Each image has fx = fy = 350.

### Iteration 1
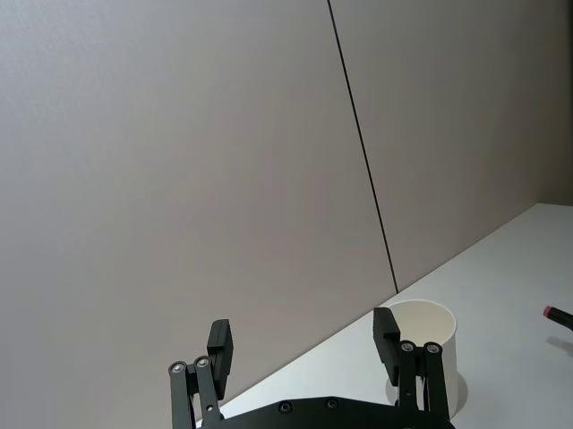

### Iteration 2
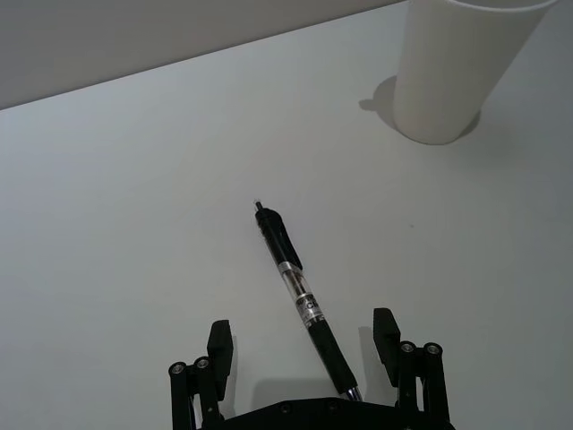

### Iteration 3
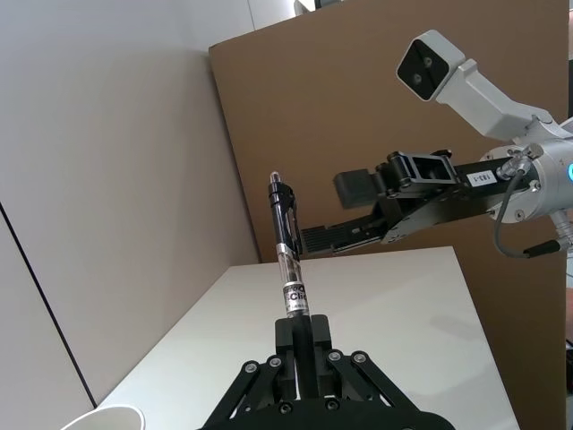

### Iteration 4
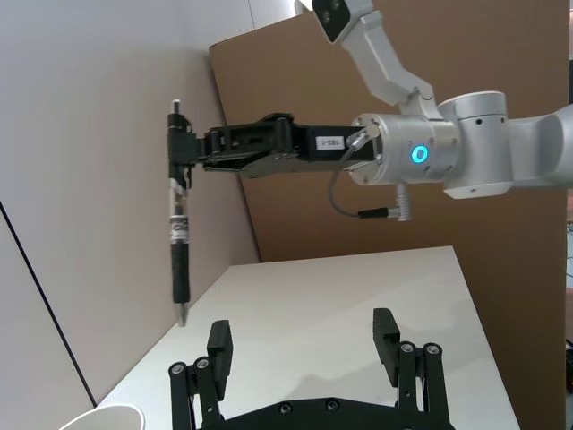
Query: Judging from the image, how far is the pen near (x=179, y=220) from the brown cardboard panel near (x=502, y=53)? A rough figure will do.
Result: Approximately 68 cm.
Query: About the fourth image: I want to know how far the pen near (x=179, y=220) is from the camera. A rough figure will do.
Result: Approximately 22 cm.
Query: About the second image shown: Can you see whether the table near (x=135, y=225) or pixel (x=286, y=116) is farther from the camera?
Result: Pixel (x=286, y=116).
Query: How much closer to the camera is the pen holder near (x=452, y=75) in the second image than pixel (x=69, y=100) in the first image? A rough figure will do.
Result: 12 cm.
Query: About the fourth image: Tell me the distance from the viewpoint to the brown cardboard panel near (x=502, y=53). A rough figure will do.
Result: Approximately 63 cm.
